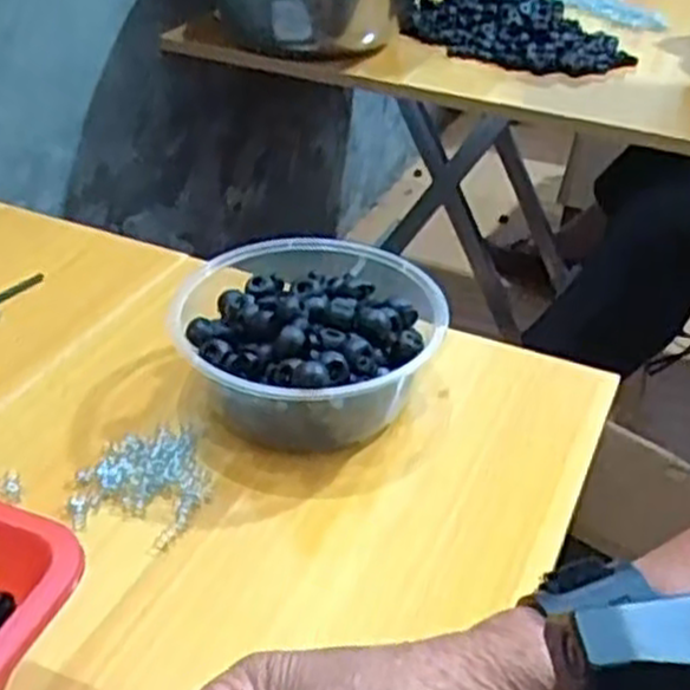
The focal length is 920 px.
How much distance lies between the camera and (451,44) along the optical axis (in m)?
1.007

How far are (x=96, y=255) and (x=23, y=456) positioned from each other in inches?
7.79

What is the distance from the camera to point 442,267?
158.4cm

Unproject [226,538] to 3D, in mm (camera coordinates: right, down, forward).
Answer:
(-55, 89, 429)

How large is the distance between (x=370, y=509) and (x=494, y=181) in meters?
1.259

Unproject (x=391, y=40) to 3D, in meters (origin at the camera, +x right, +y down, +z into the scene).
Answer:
(0.051, -0.330, 0.979)

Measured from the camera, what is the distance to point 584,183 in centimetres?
148.5

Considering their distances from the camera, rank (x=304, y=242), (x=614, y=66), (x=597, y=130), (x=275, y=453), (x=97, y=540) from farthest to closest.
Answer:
(x=614, y=66)
(x=597, y=130)
(x=304, y=242)
(x=275, y=453)
(x=97, y=540)

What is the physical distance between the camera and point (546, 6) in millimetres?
1091

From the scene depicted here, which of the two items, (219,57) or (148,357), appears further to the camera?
(219,57)

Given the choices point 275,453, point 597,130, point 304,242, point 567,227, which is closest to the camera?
point 275,453

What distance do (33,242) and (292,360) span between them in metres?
0.271

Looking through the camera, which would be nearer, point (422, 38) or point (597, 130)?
point (597, 130)

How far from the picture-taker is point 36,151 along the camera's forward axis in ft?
2.841

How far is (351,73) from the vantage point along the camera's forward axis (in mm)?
936

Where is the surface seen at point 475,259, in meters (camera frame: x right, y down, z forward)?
(0.178, -0.117, 1.246)

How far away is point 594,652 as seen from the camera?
9.14 inches

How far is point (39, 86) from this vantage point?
85.5 cm

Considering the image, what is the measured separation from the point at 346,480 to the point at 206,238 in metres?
0.759

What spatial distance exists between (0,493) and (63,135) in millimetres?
554

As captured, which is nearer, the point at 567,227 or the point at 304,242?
the point at 304,242

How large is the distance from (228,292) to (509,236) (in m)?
1.306

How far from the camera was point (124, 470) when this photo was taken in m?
0.451
